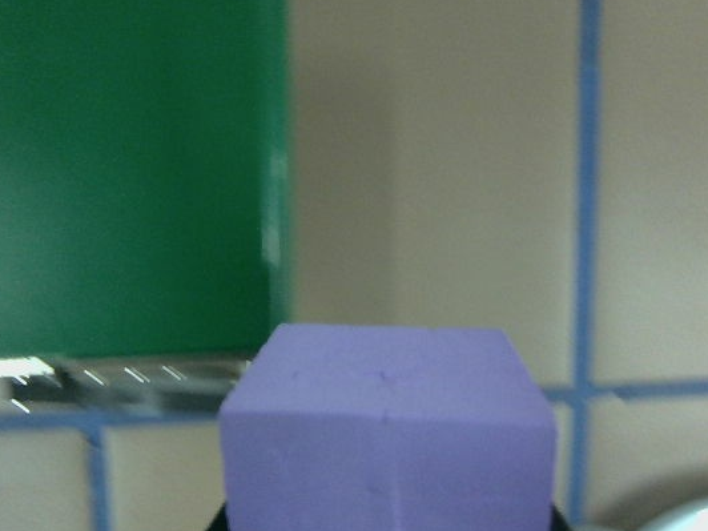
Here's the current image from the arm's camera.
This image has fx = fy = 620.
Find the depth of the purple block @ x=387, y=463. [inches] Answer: 4
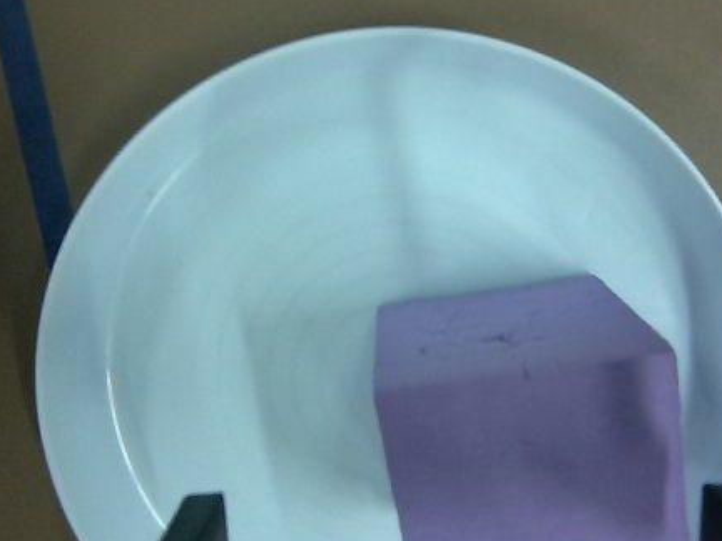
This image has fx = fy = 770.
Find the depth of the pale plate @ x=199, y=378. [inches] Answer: 9
